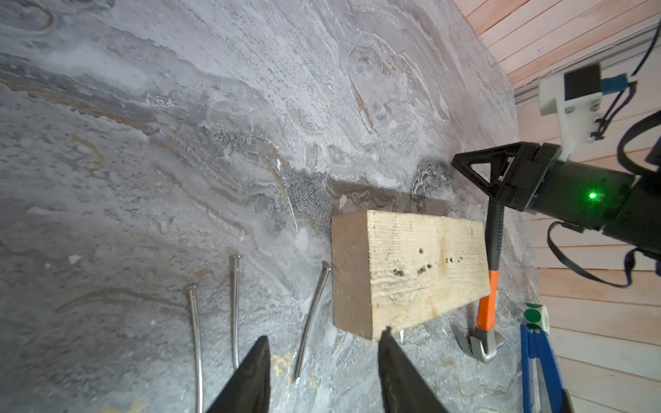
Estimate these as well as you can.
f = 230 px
Within 4 cm, is the end effector aimed at the wooden block @ (409, 261)?
Answer:
no
If the hand keeps moving straight where it points, how far until the fingertips are level with the wooden block @ (409, 261)?
Answer:
7.5 cm.
